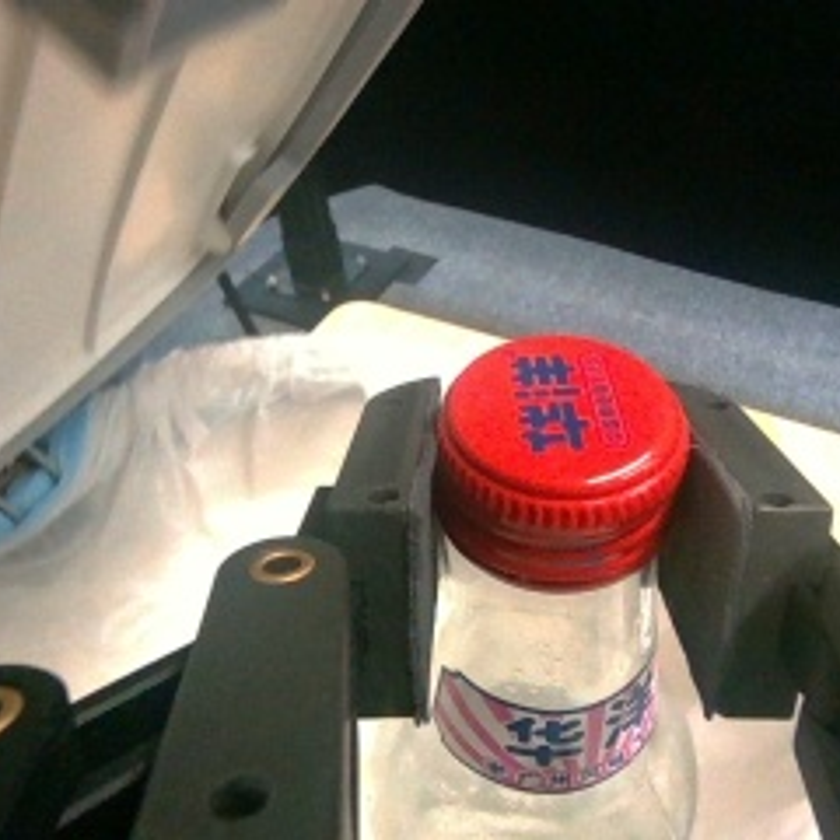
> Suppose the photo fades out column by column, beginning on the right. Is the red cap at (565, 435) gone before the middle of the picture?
Yes
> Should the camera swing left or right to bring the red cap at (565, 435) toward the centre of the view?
Right
